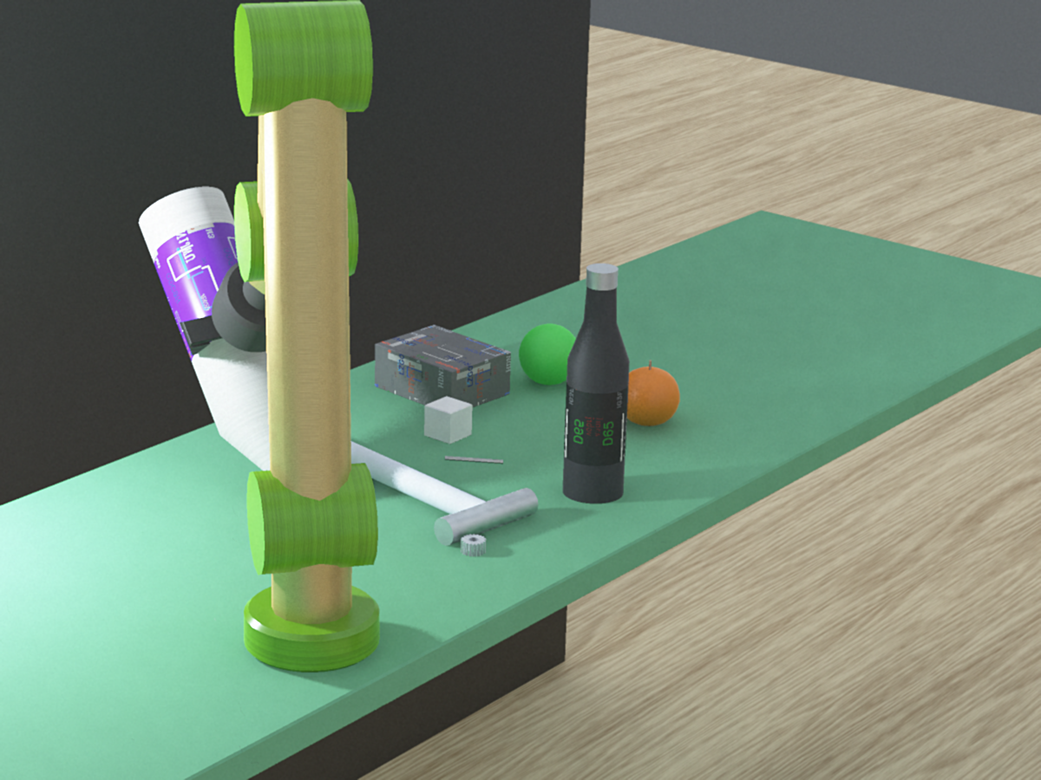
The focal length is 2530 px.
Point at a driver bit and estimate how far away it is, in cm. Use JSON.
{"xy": [474, 459], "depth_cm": 254.0}
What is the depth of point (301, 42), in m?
1.97
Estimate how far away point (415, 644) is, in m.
2.16
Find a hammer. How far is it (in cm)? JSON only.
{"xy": [448, 498], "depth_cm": 240.3}
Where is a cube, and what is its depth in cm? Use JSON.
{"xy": [448, 419], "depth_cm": 257.5}
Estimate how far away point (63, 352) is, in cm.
285.1
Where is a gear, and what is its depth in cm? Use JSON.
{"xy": [473, 545], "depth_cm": 232.5}
